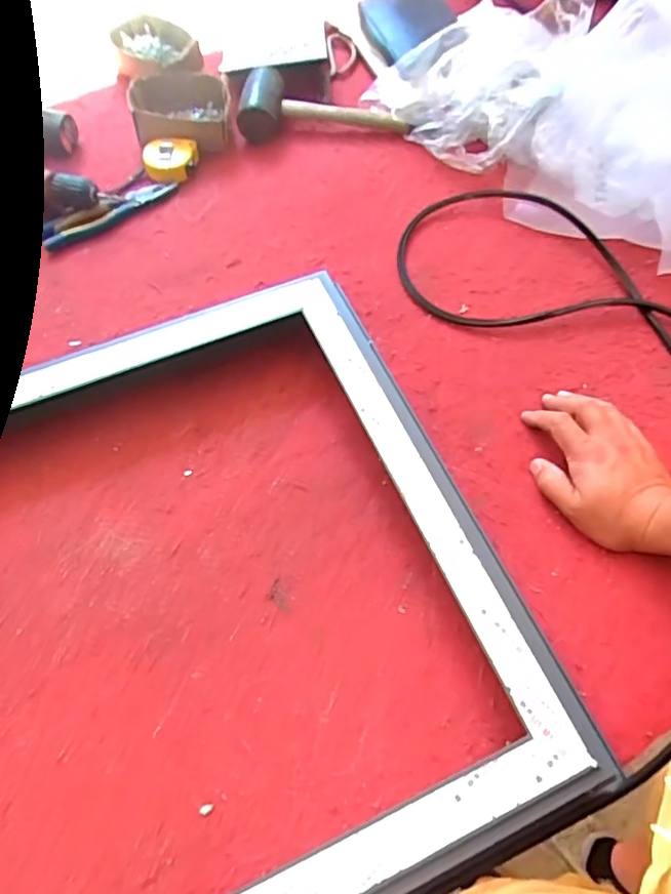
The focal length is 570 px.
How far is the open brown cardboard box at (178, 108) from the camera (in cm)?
84.4
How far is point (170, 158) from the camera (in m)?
0.785
